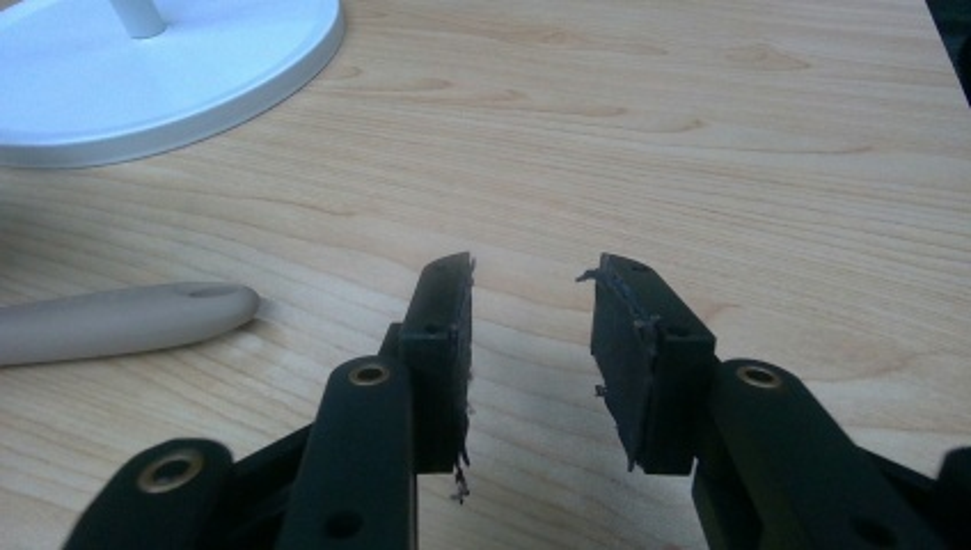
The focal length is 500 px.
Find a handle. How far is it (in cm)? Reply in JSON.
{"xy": [147, 317], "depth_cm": 14.3}
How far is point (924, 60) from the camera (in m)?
0.24
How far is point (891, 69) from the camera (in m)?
0.23
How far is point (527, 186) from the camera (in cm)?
19.4
